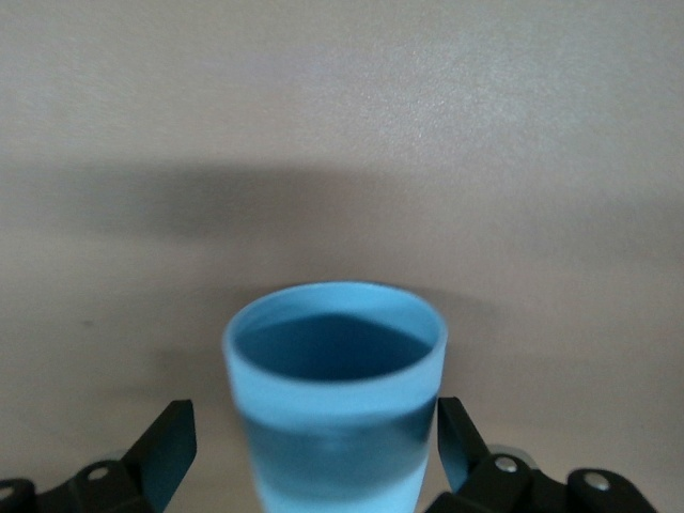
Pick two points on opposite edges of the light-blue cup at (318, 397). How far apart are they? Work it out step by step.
Real size ≈ 6.9 cm
Edge pixels: (233, 397), (435, 397)
Apparent size = 435 − 233 = 202 px
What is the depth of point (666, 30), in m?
0.15
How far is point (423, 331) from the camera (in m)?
0.17
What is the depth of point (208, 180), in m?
0.17
